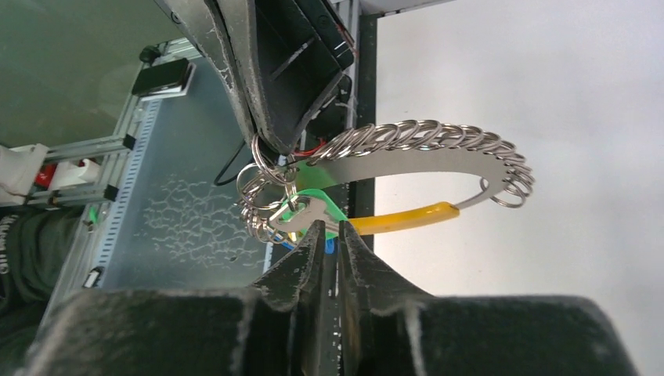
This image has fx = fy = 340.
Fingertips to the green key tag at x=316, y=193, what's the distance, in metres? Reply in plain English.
Measured at the fingertips, my distance to the green key tag at x=316, y=193 is 0.016 m.
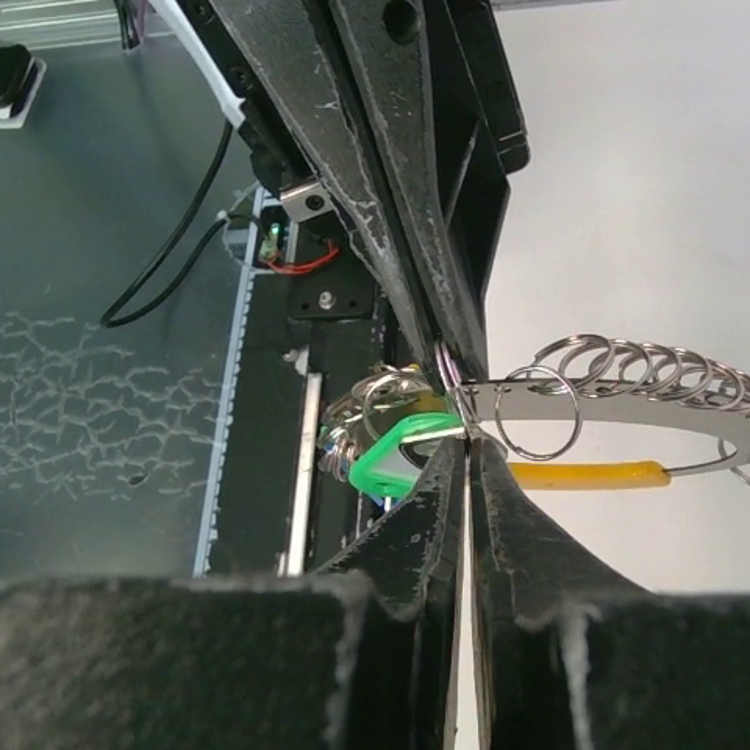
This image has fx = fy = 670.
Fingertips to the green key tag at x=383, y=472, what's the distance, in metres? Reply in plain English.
Measured at the fingertips, my distance to the green key tag at x=383, y=472 is 0.043 m.
